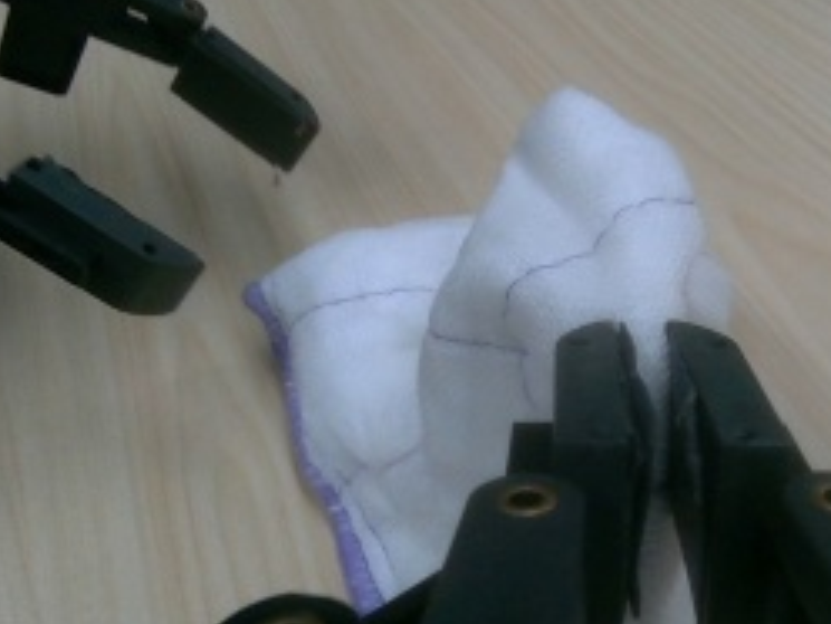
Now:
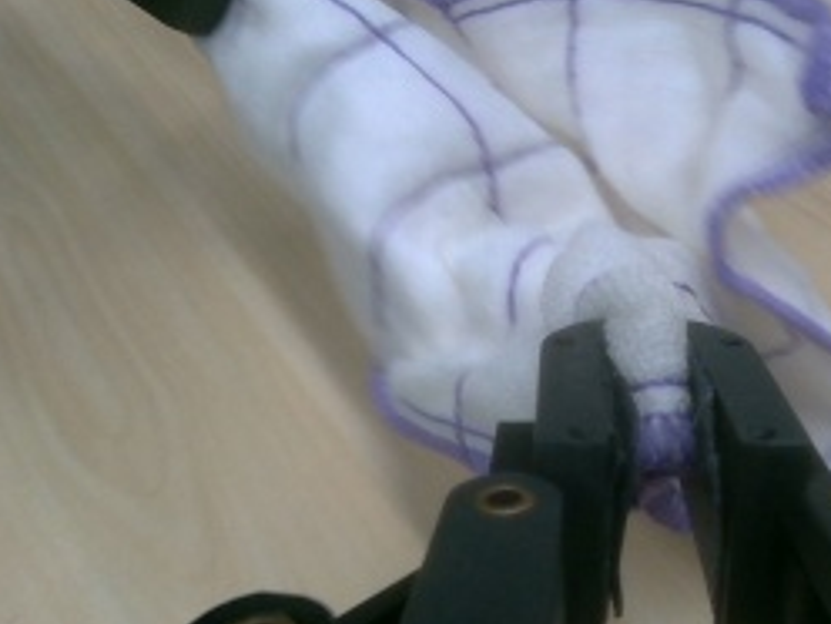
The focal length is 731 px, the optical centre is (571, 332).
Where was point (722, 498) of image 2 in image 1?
on the gripper
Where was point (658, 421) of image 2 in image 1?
moved
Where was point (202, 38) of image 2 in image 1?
moved
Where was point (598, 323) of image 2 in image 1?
moved
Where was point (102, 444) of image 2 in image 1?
out of view
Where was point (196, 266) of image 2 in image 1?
hidden
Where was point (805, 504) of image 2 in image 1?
on the gripper
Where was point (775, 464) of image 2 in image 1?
on the gripper
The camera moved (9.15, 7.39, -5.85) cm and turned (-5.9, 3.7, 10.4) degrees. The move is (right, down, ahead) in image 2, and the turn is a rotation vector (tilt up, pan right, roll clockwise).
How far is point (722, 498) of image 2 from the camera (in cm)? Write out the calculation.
In image 1: it moves with the camera, so can't triangulate
Estimated depth ≈ 7.9 cm
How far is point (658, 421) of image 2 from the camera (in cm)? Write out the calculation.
In image 1: it moved, so can't triangulate
Estimated depth ≈ 9.2 cm
